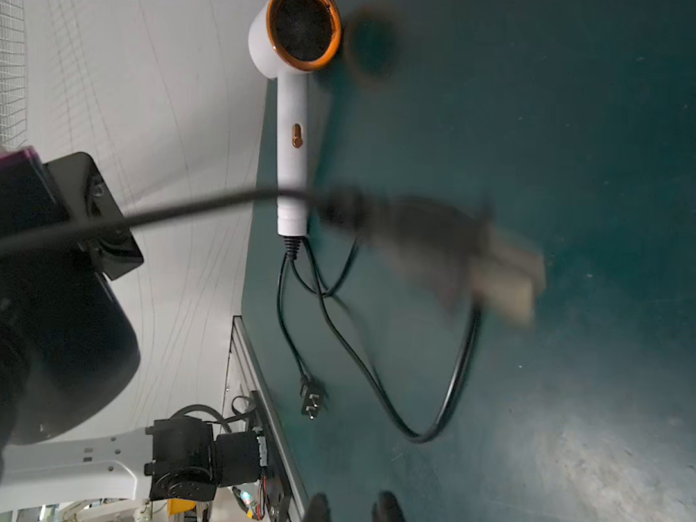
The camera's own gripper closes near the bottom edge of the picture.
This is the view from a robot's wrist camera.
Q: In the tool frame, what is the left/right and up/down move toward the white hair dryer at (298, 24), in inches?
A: left: 2.0 inches and up: 4.0 inches
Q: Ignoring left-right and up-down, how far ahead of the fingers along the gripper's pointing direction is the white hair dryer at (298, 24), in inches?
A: about 16.8 inches
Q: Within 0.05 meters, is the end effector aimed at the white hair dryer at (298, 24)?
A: no
